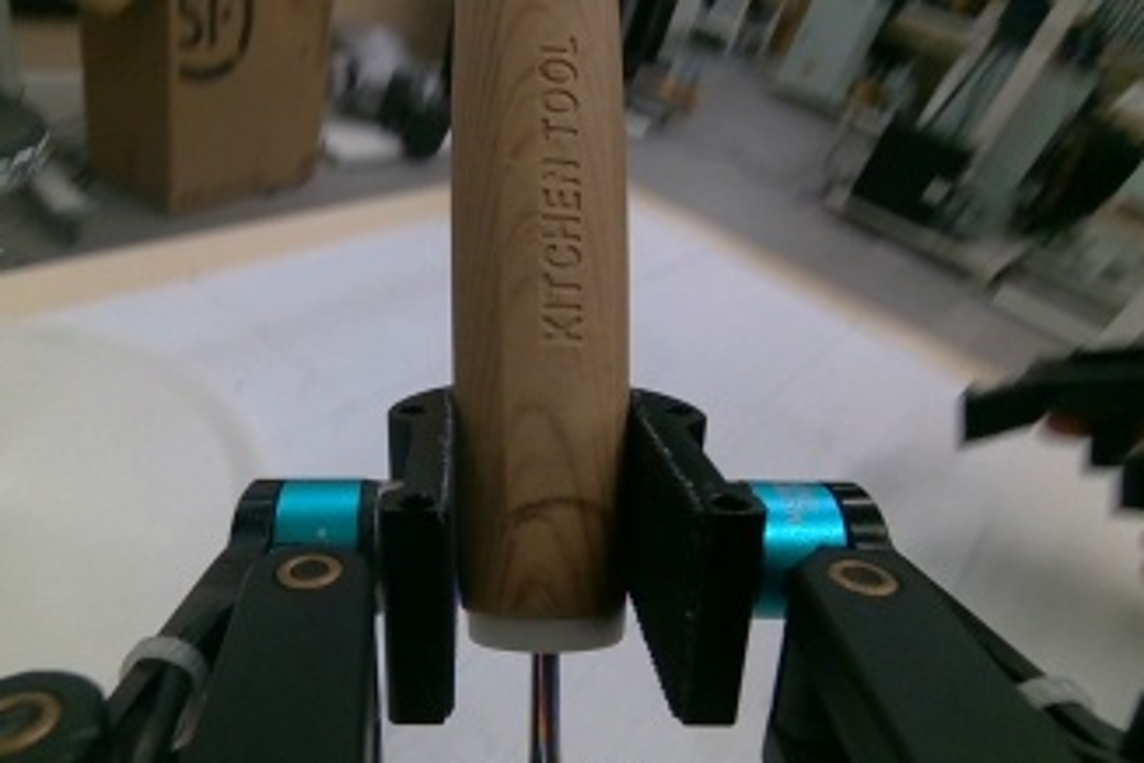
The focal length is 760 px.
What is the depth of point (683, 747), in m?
0.255
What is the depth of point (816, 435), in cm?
43.7
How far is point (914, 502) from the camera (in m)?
0.408
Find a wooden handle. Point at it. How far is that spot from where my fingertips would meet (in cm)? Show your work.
Where the fingertips would meet: at (530, 470), depth ≈ 11.4 cm
Wooden handle: at (540, 89), depth ≈ 8.1 cm
Forward = object depth − fingertip depth = 8.1 − 11.4 = -3.3 cm
Right of the fingertips ≈ -0.2 cm
Down from the fingertips ≈ -4.3 cm
Straight-line distance = √(forward² + right² + down²) = √((-3.3)² + (-0.2)² + (-4.3)²) = 5.4 cm
